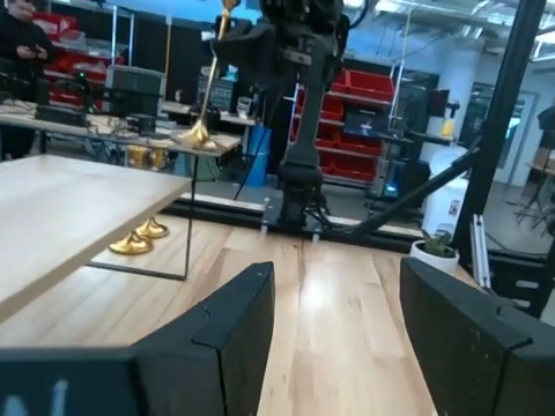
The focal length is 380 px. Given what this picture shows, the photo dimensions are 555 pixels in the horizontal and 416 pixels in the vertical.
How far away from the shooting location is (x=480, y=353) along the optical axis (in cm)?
6.4

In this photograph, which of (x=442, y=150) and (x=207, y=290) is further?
(x=442, y=150)

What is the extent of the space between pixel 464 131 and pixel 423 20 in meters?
1.417

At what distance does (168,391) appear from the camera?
0.138ft

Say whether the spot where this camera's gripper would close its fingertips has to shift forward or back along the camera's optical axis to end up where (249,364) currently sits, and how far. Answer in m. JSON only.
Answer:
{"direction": "back", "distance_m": 0.032}

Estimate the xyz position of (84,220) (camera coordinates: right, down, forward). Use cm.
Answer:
(-15.6, 1.0, 31.6)

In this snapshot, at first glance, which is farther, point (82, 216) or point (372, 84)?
point (372, 84)

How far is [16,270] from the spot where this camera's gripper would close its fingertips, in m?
0.209

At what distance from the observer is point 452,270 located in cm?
57.9

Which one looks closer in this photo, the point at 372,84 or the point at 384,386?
the point at 384,386

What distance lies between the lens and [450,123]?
4047 mm

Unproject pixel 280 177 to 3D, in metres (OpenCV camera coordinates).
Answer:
(0.008, -0.061, 0.757)

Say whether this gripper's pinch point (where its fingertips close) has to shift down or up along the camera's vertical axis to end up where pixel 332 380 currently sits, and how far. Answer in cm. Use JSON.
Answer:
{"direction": "down", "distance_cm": 16.0}

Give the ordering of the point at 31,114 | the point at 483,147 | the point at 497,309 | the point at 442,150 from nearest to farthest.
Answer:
the point at 497,309, the point at 483,147, the point at 31,114, the point at 442,150

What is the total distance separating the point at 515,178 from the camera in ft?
14.261

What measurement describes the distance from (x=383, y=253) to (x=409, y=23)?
14.873 feet

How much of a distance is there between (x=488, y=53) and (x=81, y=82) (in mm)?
4292

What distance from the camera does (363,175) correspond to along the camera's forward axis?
4.710 meters

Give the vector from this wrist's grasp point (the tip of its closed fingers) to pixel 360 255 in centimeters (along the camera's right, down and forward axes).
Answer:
(14.4, 7.4, 61.5)

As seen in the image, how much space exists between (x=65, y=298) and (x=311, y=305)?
307mm

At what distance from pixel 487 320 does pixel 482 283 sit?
27.99 inches

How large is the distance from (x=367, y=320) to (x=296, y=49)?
36.4cm

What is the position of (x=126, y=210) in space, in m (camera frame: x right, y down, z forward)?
(-0.136, 0.003, 0.350)

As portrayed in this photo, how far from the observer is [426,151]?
443.1 centimetres

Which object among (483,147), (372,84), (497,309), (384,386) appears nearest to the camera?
(497,309)

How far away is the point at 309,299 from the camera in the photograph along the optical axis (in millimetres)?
537

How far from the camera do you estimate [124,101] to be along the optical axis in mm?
2957
